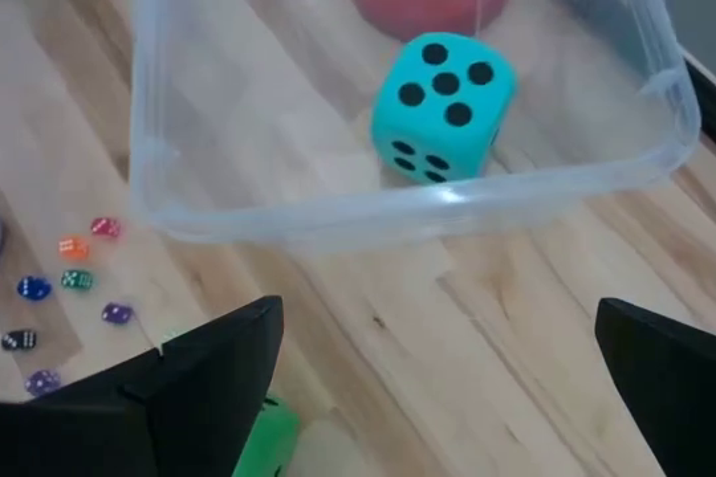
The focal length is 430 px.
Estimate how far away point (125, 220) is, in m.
0.35
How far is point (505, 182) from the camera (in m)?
0.19
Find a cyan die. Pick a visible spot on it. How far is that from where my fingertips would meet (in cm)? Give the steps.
Where the fingertips would meet: pixel (442, 313), depth ≈ 10.9 cm
Cyan die: pixel (446, 94), depth ≈ 27.1 cm
Ahead = object depth − fingertip depth = 27.1 − 10.9 = 16.2 cm
Right of the fingertips ≈ 1.8 cm
Down from the fingertips ≈ -11.0 cm
Straight-line distance = √(ahead² + right² + down²) = √(16.2² + 1.8² + (-11.0)²) = 19.7 cm
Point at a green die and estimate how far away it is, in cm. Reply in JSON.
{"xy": [272, 441], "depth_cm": 24.0}
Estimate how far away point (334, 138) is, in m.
0.36
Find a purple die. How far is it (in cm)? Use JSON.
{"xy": [116, 312], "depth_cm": 31.4}
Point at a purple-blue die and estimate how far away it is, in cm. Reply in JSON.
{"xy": [33, 286], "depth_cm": 32.5}
